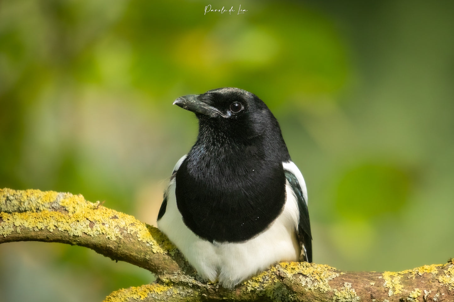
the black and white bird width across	0.117 meters
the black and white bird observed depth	0.494 meters
